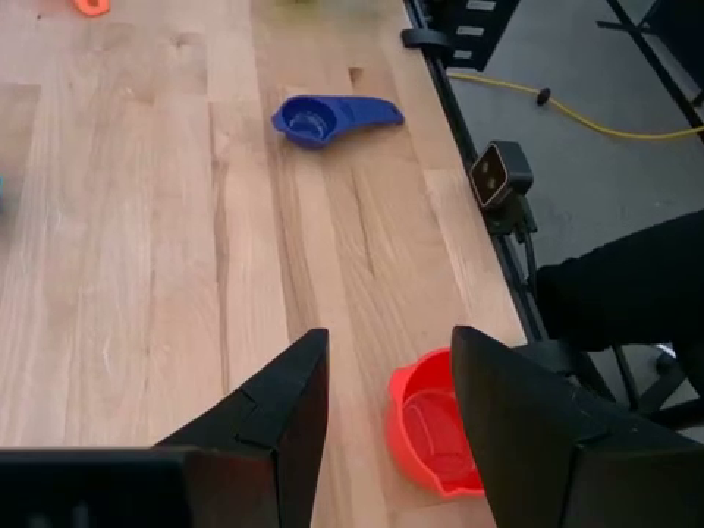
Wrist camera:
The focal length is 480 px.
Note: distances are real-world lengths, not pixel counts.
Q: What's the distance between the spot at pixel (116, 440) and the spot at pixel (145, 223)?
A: about 15.8 cm
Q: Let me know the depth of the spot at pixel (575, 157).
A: about 175.7 cm
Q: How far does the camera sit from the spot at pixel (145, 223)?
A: about 35.9 cm
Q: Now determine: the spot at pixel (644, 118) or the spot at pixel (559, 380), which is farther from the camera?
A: the spot at pixel (644, 118)
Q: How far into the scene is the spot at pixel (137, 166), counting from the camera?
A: about 38.3 cm
